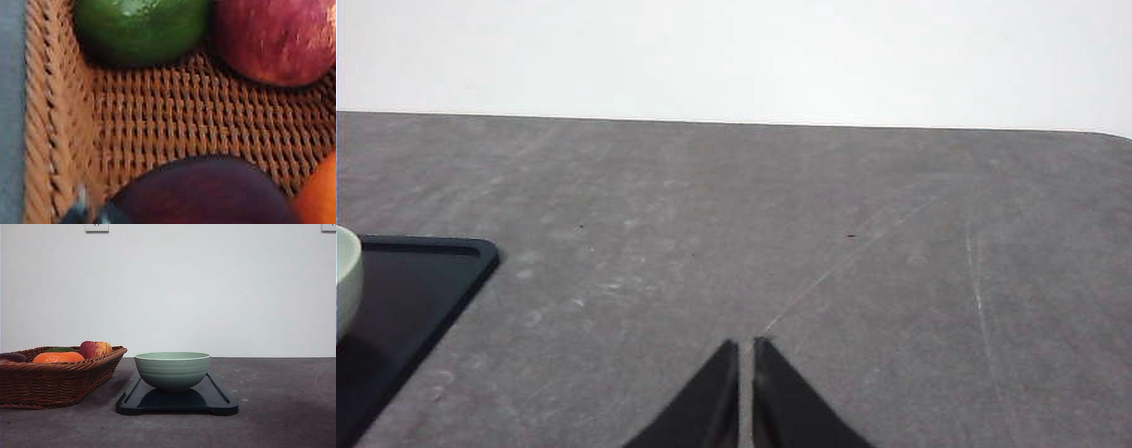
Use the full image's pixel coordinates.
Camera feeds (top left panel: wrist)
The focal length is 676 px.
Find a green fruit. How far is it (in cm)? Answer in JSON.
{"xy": [142, 11], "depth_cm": 33.5}
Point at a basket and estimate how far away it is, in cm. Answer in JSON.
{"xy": [201, 117], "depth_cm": 34.1}
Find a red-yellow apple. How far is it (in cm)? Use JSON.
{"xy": [285, 14], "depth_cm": 33.3}
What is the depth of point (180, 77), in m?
0.369
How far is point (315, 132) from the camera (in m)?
0.345
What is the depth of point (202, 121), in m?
0.337
